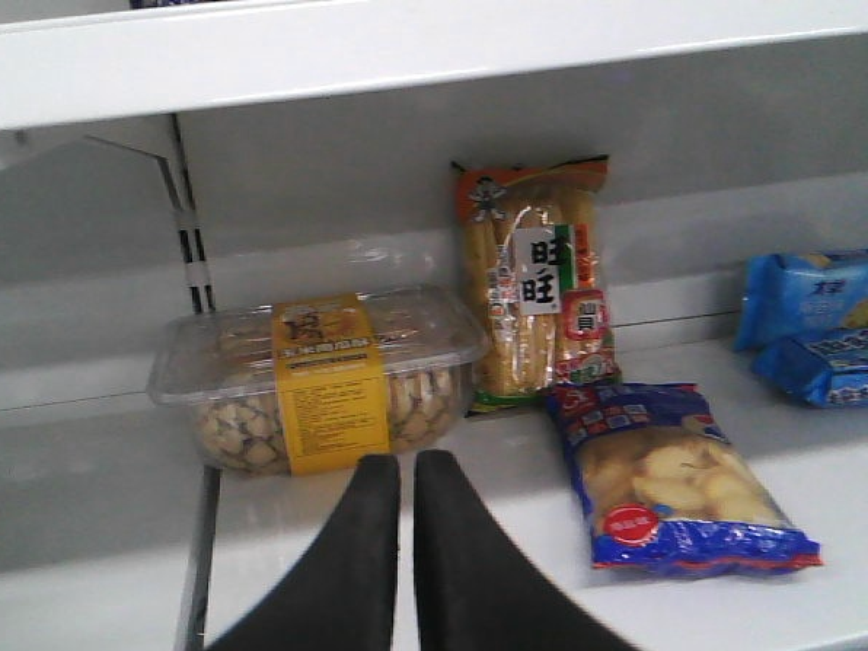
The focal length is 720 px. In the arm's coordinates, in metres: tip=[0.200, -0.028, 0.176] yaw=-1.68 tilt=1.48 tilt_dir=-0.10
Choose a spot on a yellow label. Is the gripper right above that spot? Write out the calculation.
Yellow label: pixel (325, 350)
Going straight down, the gripper lands: below the image
Error right in the image ≈ -0.063 m
Error up in the image ≈ 0.353 m
Image right, in the arm's axes = (cos(yaw), sin(yaw)) = (cos(-1.68), sin(-1.68)) = (-0.109, -0.994)
Image up, in the arm's axes = (-sin(yaw), cos(yaw)) = (0.994, -0.109)
Move = error right × image right + error up × image up = -0.063 × (-0.109, -0.994) + 0.353 × (0.994, -0.109) = (0.358, 0.024) m
Target = tip + move = (0.200, -0.028) + (0.358, 0.024) = (0.558, -0.004) m
Distance to move = √(0.358² + 0.024²) = 0.359 m
Lined up (within 0.02 m)? 0.359 ≥ 0.02, so no
